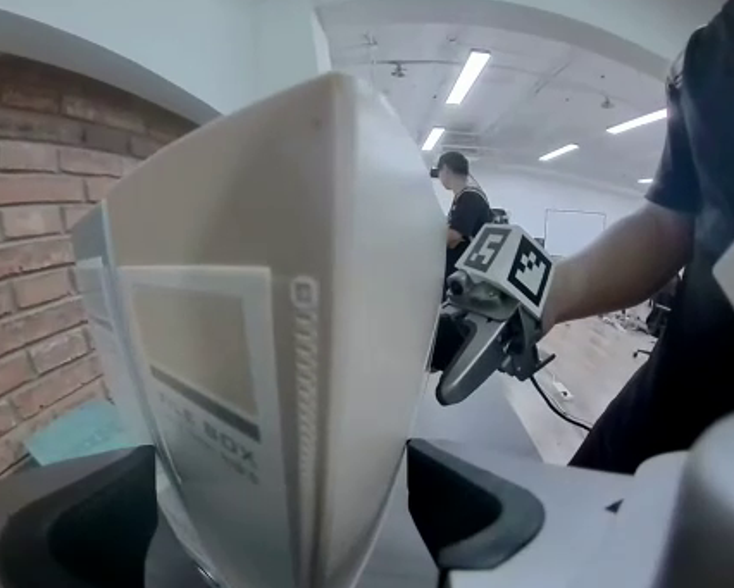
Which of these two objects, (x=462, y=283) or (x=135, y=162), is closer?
(x=462, y=283)

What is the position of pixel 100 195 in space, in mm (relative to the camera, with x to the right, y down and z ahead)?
(-507, -220, 331)

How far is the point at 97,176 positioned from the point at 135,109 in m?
0.22

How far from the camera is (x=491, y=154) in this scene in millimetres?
5076

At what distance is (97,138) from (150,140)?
16.4cm

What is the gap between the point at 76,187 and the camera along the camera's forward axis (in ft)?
0.90

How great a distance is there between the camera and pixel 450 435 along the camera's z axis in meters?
0.33

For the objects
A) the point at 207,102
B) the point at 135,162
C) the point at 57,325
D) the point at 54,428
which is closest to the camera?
the point at 54,428

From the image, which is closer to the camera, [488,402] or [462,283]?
[462,283]

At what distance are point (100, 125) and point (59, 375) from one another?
0.52 meters

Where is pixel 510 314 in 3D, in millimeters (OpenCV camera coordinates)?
(138, 17, 248)

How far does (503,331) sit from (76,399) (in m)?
0.67

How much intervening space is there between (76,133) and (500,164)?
6.11 m

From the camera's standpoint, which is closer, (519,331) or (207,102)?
(519,331)

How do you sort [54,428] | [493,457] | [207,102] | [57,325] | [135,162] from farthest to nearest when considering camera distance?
[207,102], [135,162], [57,325], [54,428], [493,457]

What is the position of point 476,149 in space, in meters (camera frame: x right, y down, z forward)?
(2.301, -2.871, 5.064)

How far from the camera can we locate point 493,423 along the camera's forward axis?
0.40m

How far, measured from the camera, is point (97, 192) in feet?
1.05

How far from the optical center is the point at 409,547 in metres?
0.22

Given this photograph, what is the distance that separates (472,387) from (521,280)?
110 mm

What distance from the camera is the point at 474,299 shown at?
0.29 meters

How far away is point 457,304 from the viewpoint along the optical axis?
0.31 m

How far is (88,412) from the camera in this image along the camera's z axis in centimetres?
25.0
